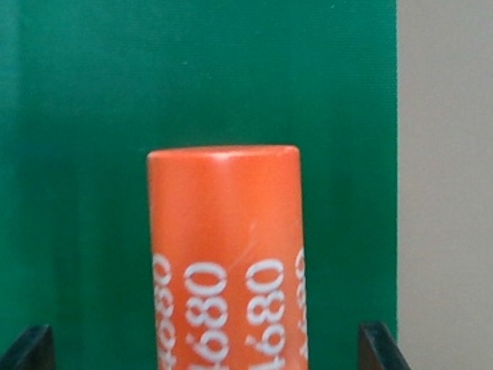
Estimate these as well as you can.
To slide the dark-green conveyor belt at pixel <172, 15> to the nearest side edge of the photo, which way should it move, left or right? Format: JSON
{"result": "left"}
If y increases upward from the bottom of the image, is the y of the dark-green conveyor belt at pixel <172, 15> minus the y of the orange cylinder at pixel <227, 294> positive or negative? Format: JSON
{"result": "positive"}
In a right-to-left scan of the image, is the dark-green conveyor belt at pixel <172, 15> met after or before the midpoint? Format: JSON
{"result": "after"}
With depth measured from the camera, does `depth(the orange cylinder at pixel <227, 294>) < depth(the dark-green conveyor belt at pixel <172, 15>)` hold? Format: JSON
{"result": "yes"}
